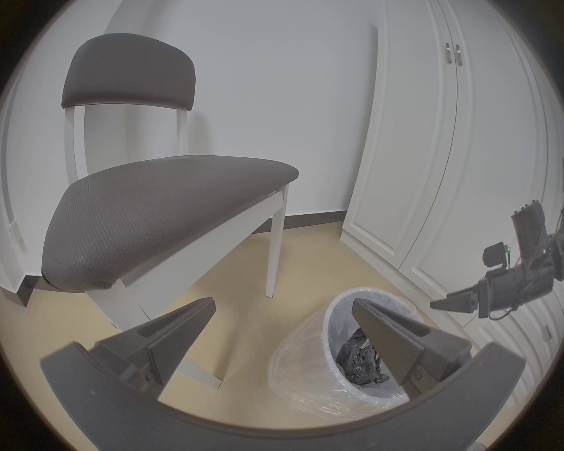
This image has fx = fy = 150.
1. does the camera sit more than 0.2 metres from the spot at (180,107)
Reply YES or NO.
YES
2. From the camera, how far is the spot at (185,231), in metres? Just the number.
0.085
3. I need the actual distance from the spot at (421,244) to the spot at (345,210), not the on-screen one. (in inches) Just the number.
27.3
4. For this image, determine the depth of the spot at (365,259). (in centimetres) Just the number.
75.9
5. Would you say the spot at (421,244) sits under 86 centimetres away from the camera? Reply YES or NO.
YES
